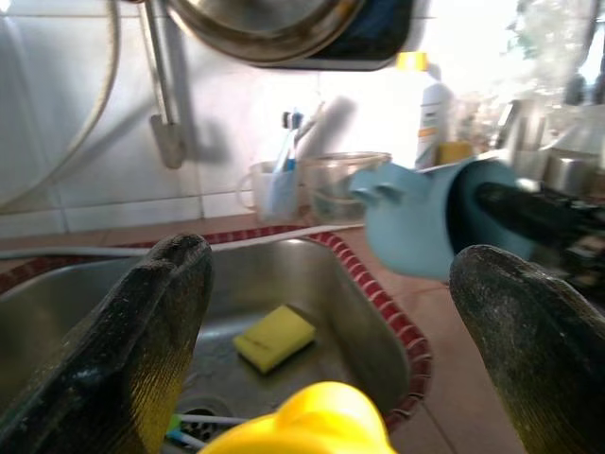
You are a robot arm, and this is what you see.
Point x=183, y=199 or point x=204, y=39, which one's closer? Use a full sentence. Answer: Of point x=183, y=199 and point x=204, y=39, the one nearer the lens is point x=204, y=39.
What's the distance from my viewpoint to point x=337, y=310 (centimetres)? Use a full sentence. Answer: Along the camera's viewing axis, point x=337, y=310 is 50.2 centimetres out.
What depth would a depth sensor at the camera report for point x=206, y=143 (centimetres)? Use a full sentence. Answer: Along the camera's viewing axis, point x=206, y=143 is 55.7 centimetres out.
